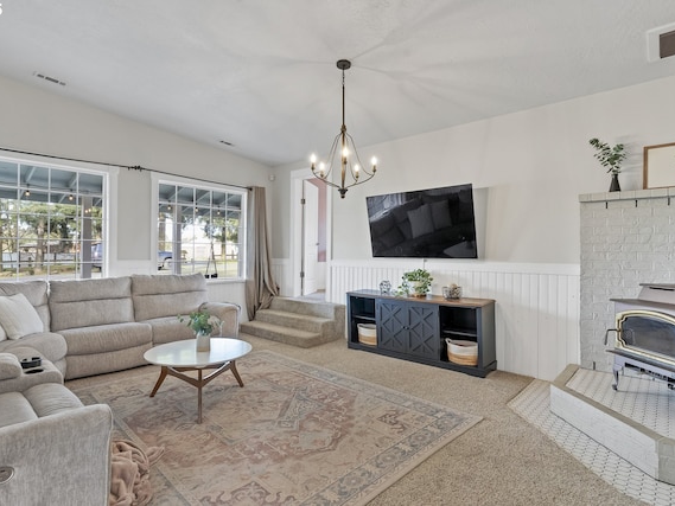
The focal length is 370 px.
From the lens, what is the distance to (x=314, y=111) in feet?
13.8

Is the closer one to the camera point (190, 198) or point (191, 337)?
point (191, 337)

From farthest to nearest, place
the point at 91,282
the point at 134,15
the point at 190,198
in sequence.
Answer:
the point at 190,198, the point at 91,282, the point at 134,15

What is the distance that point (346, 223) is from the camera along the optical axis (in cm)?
533

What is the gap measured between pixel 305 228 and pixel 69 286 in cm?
349

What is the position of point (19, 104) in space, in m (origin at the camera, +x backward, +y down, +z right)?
(-3.94, -1.61, -3.44)

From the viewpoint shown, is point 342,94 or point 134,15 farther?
point 342,94

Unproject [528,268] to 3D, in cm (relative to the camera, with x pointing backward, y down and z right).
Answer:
(-376, 15, 189)

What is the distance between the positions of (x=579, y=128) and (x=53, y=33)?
4713mm

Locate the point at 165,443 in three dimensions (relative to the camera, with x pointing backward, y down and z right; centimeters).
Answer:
(-236, 122, -110)

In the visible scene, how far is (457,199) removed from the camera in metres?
4.02

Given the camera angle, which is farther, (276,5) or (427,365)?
(427,365)

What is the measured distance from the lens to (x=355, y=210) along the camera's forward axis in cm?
523

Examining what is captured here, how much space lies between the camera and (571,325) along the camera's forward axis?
350cm

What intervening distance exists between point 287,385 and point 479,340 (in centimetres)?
189

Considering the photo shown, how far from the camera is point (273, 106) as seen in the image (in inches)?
164

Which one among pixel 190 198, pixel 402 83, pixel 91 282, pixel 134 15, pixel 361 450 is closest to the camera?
pixel 361 450

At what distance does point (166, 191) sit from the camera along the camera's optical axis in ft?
17.2

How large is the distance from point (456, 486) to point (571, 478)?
65 centimetres

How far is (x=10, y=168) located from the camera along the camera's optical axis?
4009 millimetres

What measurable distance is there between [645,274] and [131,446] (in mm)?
3940

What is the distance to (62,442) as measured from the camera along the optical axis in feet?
4.54

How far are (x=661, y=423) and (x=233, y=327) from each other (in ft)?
12.8
